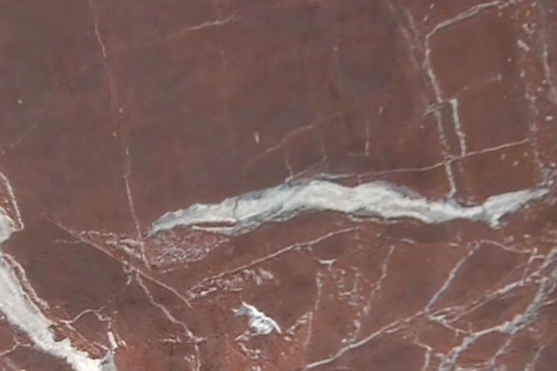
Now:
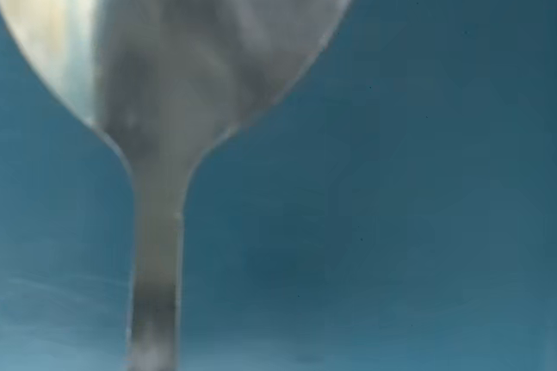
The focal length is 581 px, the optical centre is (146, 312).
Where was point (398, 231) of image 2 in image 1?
out of view
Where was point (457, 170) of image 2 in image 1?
out of view
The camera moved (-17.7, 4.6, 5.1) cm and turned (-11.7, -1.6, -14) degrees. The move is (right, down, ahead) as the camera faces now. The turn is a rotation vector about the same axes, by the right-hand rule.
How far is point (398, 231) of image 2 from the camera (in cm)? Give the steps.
Match in image 1: out of view, so can't triangulate
Depth ≈ 14.8 cm
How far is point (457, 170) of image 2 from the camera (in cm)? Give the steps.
Match in image 1: out of view, so can't triangulate
Depth ≈ 14.5 cm
